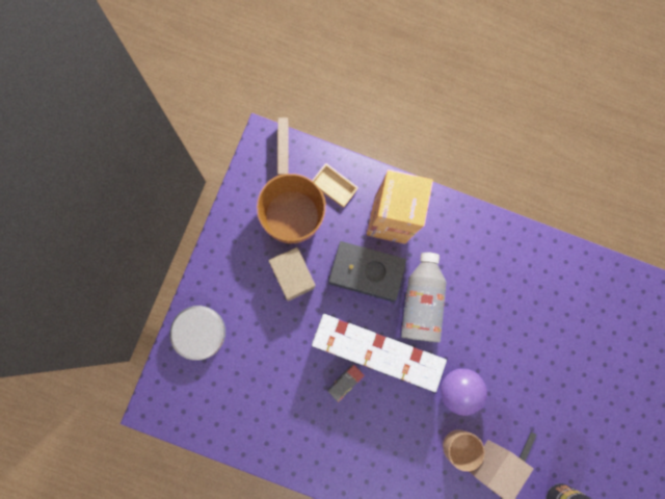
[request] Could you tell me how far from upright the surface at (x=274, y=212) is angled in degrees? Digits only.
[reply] 90
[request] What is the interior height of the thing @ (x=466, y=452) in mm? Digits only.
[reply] 42
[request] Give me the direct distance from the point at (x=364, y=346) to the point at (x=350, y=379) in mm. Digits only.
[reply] 69
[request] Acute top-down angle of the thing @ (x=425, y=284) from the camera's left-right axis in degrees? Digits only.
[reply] 82
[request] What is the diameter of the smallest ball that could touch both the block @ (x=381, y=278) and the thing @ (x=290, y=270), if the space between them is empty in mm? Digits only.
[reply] 24
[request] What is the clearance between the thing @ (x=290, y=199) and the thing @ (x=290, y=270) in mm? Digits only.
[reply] 9
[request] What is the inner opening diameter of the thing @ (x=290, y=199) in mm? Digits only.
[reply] 104
